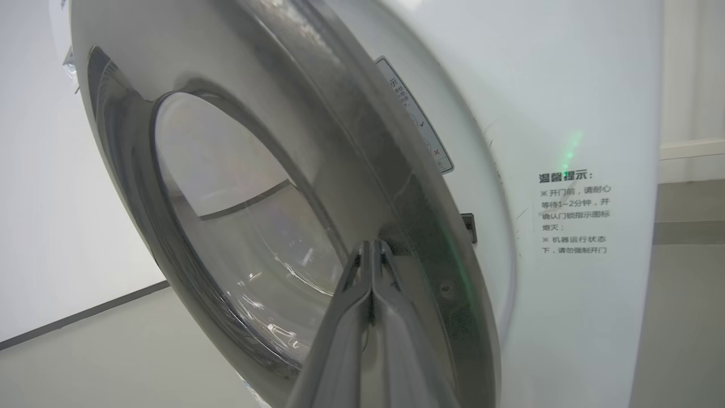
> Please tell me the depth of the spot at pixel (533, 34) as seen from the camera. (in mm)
130 mm
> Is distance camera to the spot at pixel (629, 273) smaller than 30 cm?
yes
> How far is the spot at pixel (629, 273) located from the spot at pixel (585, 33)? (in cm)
12.6 cm
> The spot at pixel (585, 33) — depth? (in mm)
120 mm
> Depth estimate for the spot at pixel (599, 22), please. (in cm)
11.6 cm
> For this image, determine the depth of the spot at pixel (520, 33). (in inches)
5.2 in
